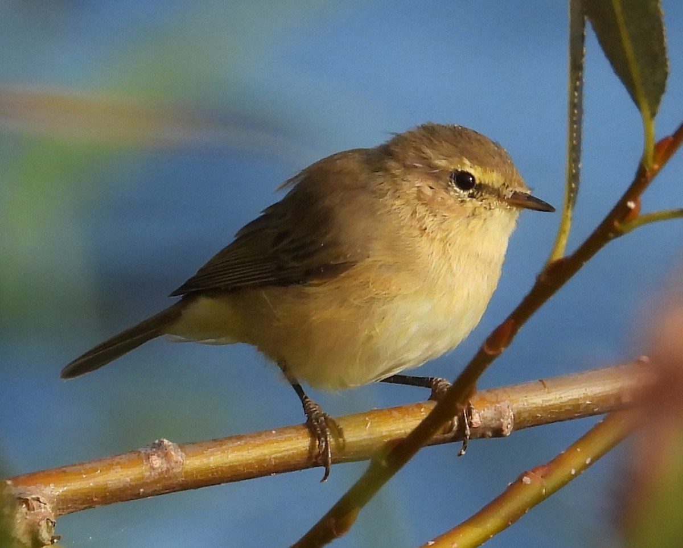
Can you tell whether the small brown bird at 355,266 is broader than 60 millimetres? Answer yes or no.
no

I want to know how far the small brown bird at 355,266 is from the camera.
265 millimetres

